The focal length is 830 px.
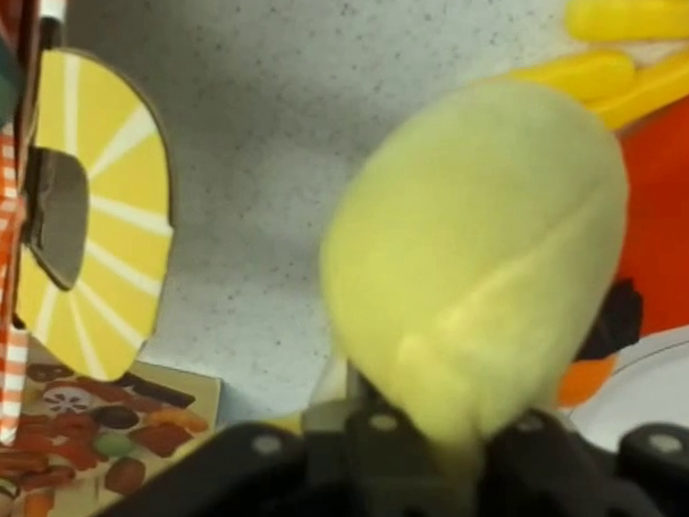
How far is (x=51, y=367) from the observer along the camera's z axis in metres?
0.322

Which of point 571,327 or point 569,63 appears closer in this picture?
point 571,327

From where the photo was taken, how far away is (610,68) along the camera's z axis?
0.267m

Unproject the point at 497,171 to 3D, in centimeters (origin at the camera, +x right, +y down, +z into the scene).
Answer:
(2.4, -1.4, 13.7)

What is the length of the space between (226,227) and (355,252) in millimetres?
171

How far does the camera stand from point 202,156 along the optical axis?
29.1 cm

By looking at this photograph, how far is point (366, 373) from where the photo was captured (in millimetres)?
147

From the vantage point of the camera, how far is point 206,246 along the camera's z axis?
0.313m

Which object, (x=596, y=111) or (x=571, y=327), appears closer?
(x=571, y=327)

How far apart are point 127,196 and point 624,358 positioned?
0.222 m

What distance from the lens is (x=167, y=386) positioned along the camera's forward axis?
335 millimetres

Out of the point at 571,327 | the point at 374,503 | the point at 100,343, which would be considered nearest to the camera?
the point at 374,503

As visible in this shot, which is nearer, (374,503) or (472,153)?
(374,503)

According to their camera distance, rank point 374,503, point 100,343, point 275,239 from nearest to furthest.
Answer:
1. point 374,503
2. point 100,343
3. point 275,239

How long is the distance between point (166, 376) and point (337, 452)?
22.5 centimetres

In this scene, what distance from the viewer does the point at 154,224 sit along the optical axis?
167mm

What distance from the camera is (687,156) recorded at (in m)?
0.263

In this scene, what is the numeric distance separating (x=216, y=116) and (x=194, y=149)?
15 millimetres

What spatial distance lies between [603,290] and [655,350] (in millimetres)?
196

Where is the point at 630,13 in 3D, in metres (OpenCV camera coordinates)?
(0.083, -0.072, 0.260)

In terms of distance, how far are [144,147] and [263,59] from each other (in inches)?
4.69

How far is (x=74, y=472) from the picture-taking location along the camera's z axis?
28.3 cm

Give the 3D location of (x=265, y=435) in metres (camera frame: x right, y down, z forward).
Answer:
(-0.012, 0.026, 0.120)
